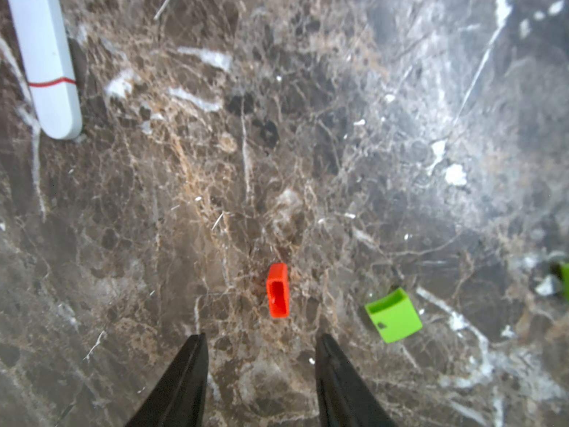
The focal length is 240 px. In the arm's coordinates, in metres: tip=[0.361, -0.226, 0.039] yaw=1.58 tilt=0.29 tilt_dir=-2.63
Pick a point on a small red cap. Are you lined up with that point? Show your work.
Small red cap: at (278, 291)
Where the gripper would land: (266, 311)
Error right in the picture: about 0.005 m
Error up in the picture: about 0.009 m
Picture right, in the arm's axes = (cos(yaw), sin(yaw)) = (cos(1.58), sin(1.58)) = (-0.009, 1.000)
Picture up, in the arm's axes = (-sin(yaw), cos(yaw)) = (-1.000, -0.009)
Move = error right * picture right + error up * picture up = 0.005 * (-0.009, 1.000) + 0.009 * (-1.000, -0.009) = (-0.009, 0.005) m
Goal = tip + move = (0.361, -0.226) + (-0.009, 0.005) = (0.352, -0.221) m
Distance to move = sqrt((-0.009)^2 + 0.005^2) = 0.010 m
Lined up (within 0.02 m)? 0.010 < 0.02, so yes
